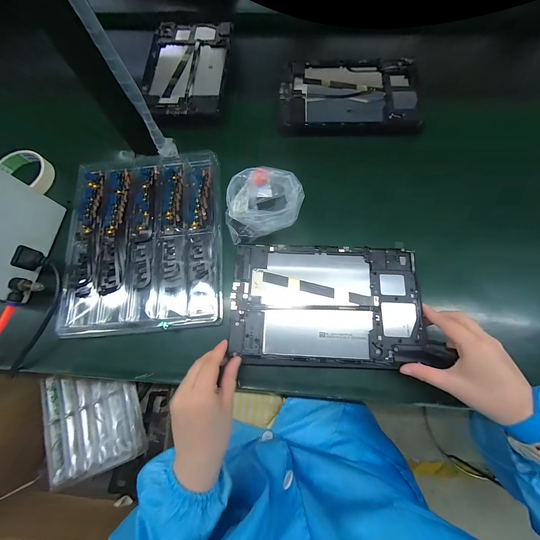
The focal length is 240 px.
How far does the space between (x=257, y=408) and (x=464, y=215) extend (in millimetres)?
573

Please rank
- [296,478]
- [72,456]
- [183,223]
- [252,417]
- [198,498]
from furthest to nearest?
[72,456], [252,417], [183,223], [296,478], [198,498]

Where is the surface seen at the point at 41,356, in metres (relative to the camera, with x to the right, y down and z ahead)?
(-0.321, 0.121, 0.338)

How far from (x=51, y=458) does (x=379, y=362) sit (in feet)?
2.42

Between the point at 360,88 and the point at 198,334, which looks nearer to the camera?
the point at 198,334

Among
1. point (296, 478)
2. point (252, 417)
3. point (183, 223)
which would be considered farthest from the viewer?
point (252, 417)

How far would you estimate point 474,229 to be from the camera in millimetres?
495

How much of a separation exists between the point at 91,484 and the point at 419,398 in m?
0.71

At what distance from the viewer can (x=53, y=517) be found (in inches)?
18.37

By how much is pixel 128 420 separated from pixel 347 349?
0.51 m

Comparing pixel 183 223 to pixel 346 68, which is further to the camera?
pixel 346 68

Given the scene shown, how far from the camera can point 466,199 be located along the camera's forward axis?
20.22 inches

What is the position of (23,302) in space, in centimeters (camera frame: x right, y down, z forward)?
(-35.5, 4.7, 34.6)

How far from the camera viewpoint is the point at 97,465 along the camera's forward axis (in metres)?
0.50

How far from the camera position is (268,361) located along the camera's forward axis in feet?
0.97

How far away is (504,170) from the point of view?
18.34 inches

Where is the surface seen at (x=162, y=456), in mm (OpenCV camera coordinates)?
(-124, 217, 279)

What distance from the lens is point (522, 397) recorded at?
9.06 inches

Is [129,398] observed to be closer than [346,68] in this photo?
No

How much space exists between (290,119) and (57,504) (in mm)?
880

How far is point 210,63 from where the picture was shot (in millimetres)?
453

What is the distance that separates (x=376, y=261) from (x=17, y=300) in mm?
490

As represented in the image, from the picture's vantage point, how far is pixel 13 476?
1.721 ft
